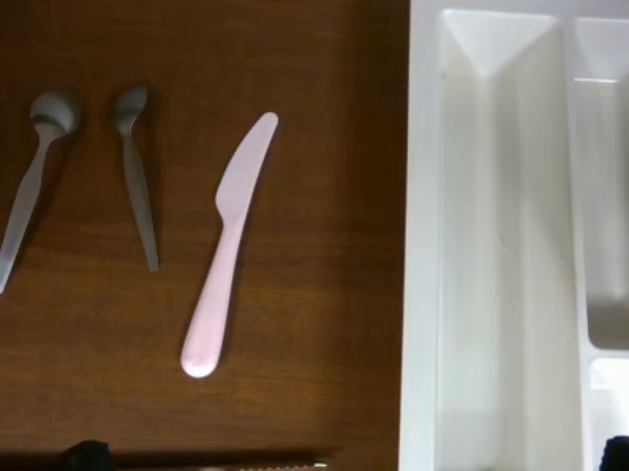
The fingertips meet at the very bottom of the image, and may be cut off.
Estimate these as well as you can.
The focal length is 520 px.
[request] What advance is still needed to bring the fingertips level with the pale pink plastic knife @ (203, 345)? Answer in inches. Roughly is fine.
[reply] 7 inches
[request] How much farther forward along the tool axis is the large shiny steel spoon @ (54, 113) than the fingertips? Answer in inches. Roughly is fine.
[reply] 11 inches
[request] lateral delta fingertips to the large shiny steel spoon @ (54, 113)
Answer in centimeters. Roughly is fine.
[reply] left by 19 centimeters
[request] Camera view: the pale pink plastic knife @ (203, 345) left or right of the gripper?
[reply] left
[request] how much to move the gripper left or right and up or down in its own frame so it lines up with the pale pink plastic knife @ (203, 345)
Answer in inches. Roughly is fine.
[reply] left by 4 inches, down by 4 inches
